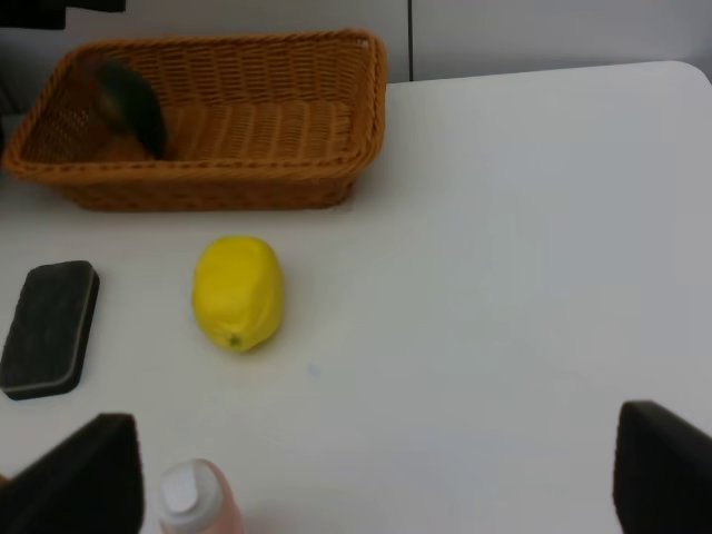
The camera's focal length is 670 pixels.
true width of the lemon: 2 inches
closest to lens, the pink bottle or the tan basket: the pink bottle
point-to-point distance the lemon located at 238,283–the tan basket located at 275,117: 10 inches
